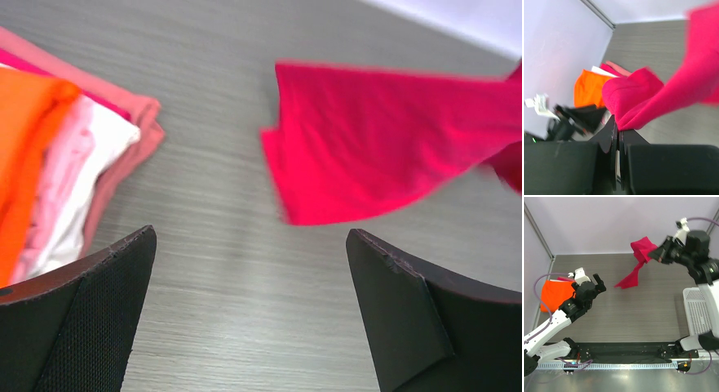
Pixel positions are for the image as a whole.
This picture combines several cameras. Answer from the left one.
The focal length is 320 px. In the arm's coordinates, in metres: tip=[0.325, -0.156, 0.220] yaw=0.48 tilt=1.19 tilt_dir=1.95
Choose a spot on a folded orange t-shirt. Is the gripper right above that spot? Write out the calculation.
Folded orange t-shirt: at (25, 122)
Spot straight below the gripper: (206, 271)
Offset right in the picture ≈ -0.142 m
Offset up in the picture ≈ 0.089 m
Picture right, in the arm's axes = (cos(yaw), sin(yaw)) = (cos(0.48), sin(0.48)) = (0.887, 0.462)
Picture up, in the arm's axes = (-sin(yaw), cos(yaw)) = (-0.462, 0.887)
Move = offset right * picture right + offset up * picture up = -0.142 * (0.887, 0.462) + 0.089 * (-0.462, 0.887) = (-0.167, 0.013) m
New position = tip + move = (0.325, -0.156) + (-0.167, 0.013) = (0.158, -0.143) m
Distance to move = sqrt((-0.167)^2 + 0.013^2) = 0.168 m
Lined up (within 0.02 m)? 0.168 >= 0.02, so no
